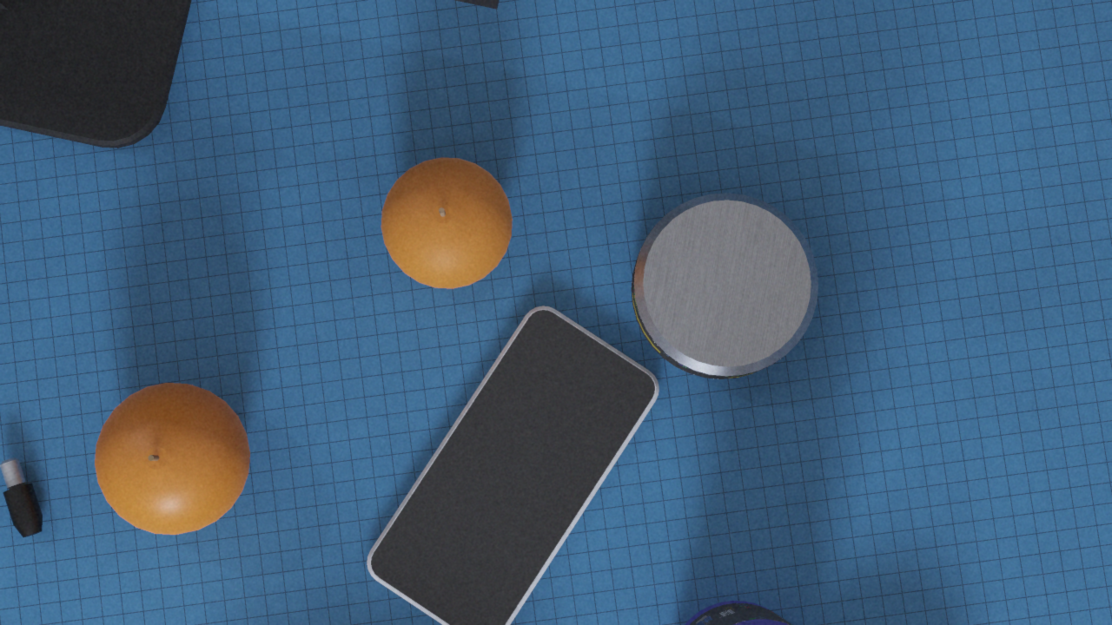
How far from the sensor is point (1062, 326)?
797 mm

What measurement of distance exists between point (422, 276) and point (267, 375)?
96 mm

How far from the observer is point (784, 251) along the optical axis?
0.765 metres

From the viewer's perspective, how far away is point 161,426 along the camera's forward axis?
2.397 ft

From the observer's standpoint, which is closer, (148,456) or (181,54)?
(148,456)

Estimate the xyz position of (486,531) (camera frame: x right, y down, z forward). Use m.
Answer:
(-0.033, 0.103, 0.780)

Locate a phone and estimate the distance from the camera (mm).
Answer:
(513, 473), 782 mm

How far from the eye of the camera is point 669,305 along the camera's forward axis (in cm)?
76.3

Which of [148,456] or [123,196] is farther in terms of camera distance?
[123,196]

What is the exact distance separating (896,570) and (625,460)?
5.43 inches

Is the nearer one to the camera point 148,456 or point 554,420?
point 148,456

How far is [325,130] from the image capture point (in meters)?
0.806

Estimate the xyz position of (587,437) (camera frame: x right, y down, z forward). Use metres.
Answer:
(0.015, 0.059, 0.784)

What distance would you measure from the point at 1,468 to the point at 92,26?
215 mm

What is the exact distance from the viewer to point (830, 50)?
810 mm

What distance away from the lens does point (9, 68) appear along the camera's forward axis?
79.8 cm

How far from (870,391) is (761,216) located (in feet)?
0.337

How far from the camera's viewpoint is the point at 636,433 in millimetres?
792
